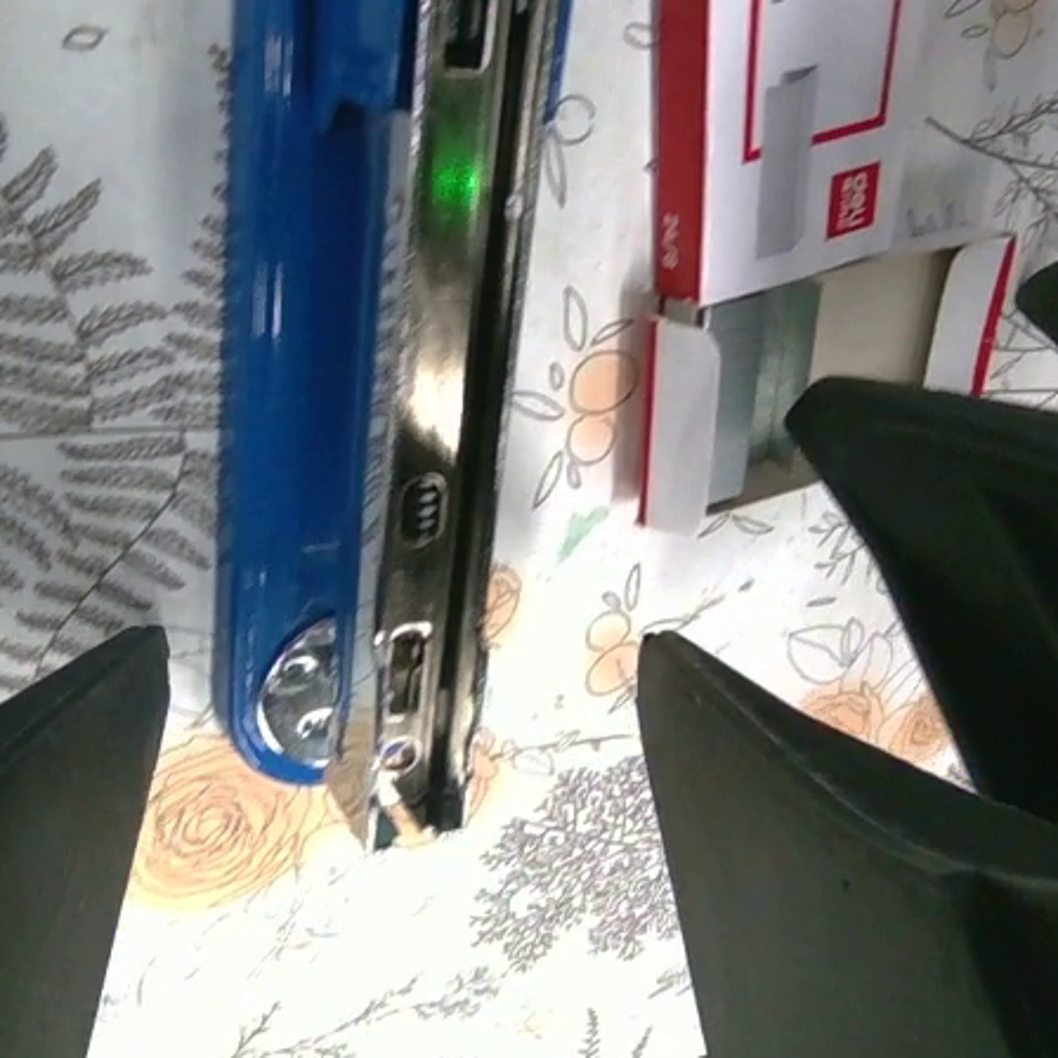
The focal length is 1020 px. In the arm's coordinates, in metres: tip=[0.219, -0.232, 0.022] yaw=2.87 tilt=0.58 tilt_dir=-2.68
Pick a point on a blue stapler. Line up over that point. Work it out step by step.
Blue stapler: at (395, 34)
Spot straight below the gripper: (403, 646)
Offset right in the image ≈ -0.004 m
Offset up in the image ≈ 0.082 m
Image right, in the arm's axes = (cos(yaw), sin(yaw)) = (cos(2.87), sin(2.87)) = (-0.963, 0.268)
Image up, in the arm's axes = (-sin(yaw), cos(yaw)) = (-0.268, -0.963)
Move = offset right * image right + offset up * image up = -0.004 * (-0.963, 0.268) + 0.082 * (-0.268, -0.963) = (-0.018, -0.080) m
Goal = tip + move = (0.219, -0.232) + (-0.018, -0.080) = (0.201, -0.312) m
Distance to move = sqrt((-0.018)^2 + (-0.080)^2) = 0.082 m
Lined up already (within 0.02 m)? 0.082 >= 0.02, so no
